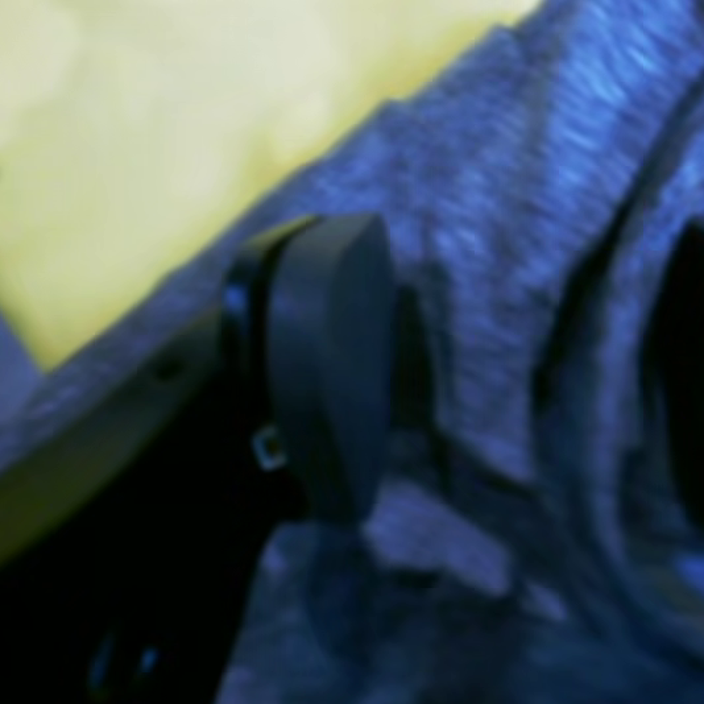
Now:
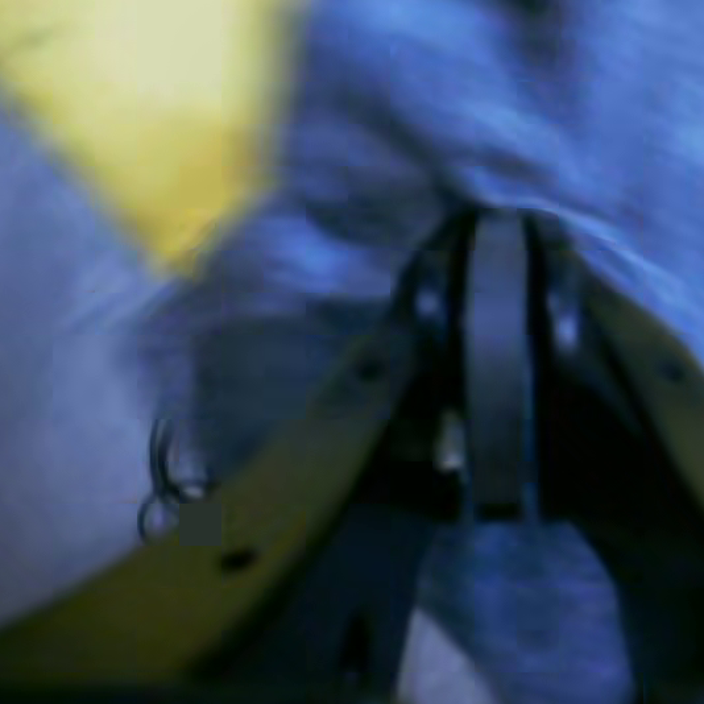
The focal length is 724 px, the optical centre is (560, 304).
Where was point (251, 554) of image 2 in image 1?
on the gripper
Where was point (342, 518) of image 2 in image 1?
on the gripper
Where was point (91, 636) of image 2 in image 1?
on the gripper
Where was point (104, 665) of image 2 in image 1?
on the gripper
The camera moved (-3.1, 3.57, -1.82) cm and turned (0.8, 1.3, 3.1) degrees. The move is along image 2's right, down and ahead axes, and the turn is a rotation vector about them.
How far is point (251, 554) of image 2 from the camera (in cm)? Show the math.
Same point in image 1: it moves with the camera, so can't triangulate
Depth by eye ≈ 5.8 cm
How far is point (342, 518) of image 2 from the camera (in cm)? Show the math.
Same point in image 1: it moves with the camera, so can't triangulate
Depth by eye ≈ 6.3 cm
